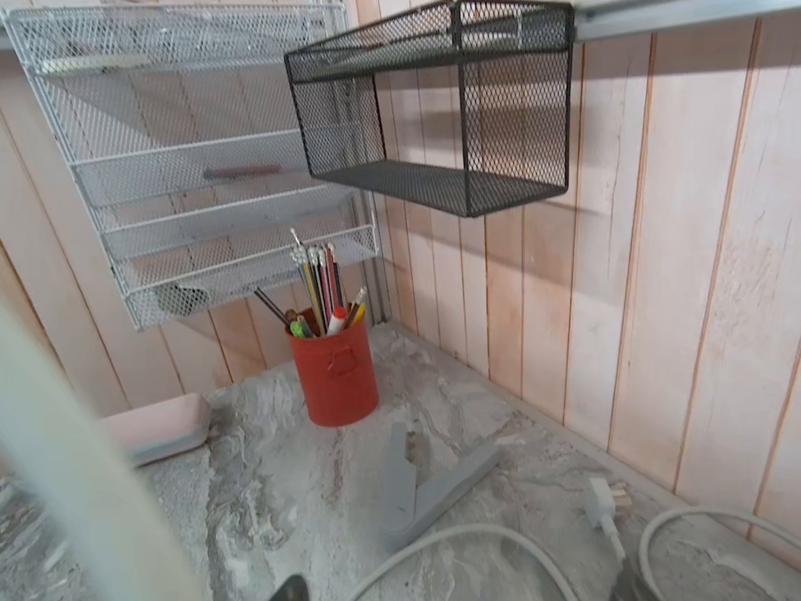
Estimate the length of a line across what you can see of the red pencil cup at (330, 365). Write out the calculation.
Physical span ≈ 8.5 cm
Endpoints: (298, 374), (370, 356)
Apparent span = √((370 - 298)² + (374 - 356)²) = 74 px
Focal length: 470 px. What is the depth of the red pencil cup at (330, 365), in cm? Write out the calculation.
Distance = focal length × physical span / apparent span = 470 × 8.5 / 74 = 54.0 cm
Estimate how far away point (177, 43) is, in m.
0.507
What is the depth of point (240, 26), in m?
0.542
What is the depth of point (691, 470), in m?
0.445
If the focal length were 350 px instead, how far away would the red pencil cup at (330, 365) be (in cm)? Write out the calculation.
Distance = focal length × physical span / apparent span = 350 × 8.5 / 74 = 40.2 cm
